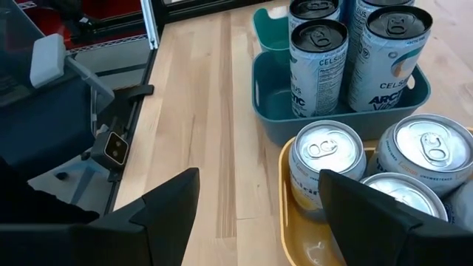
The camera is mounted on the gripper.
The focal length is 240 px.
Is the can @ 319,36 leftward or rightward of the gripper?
Pretty sure it's right.
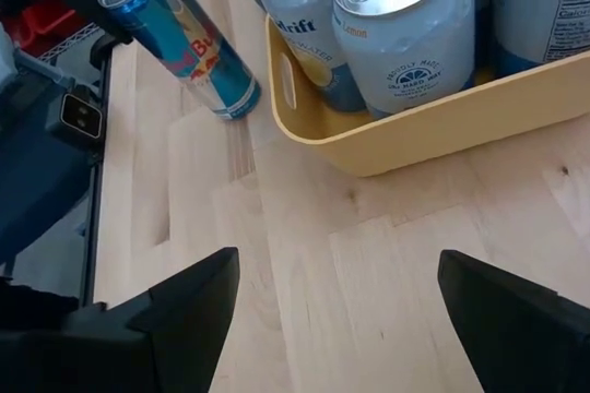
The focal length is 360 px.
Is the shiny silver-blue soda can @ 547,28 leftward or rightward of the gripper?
Pretty sure it's right.
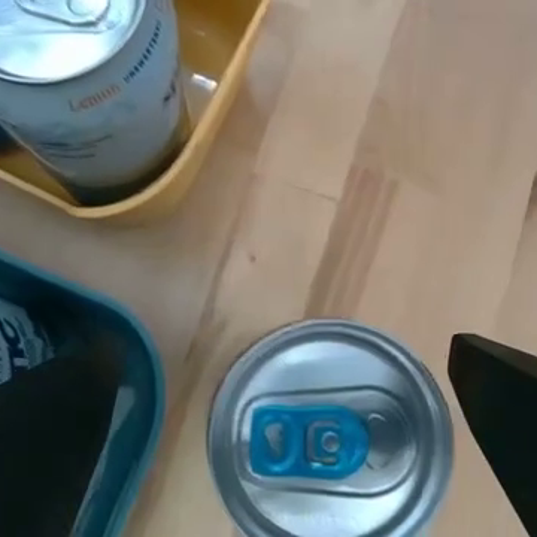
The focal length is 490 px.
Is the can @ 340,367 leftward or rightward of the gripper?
Pretty sure it's right.
